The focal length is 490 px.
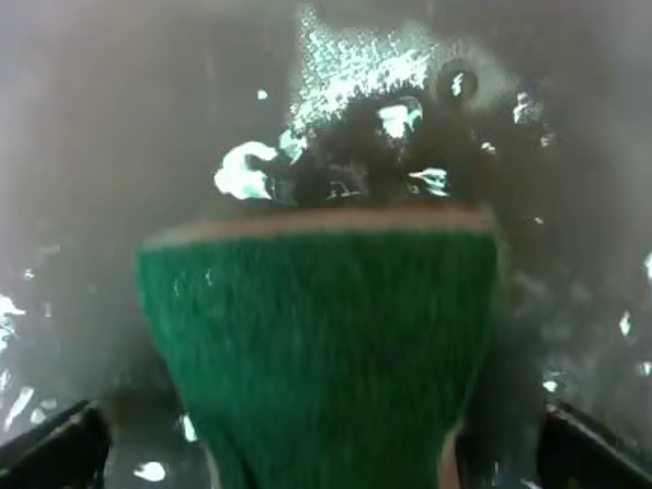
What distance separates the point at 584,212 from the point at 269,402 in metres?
0.069

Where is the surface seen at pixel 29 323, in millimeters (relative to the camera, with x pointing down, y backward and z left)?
(17, -103, 63)

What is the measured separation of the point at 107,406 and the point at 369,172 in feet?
0.243

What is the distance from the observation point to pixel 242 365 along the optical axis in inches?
3.54

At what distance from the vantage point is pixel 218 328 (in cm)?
9.0

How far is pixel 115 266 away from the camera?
0.331 ft

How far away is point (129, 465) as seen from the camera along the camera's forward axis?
10.5cm

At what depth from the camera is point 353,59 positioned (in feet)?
0.306

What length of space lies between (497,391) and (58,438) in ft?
0.261

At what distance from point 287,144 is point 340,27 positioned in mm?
24

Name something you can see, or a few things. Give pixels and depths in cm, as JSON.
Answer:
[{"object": "green scouring sponge", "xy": [319, 358], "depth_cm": 8.8}]

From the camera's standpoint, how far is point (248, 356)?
0.090 metres

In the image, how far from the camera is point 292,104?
0.311 feet

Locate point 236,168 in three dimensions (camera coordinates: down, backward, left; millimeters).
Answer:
(-15, -97, 18)

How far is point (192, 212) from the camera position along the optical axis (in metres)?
0.098
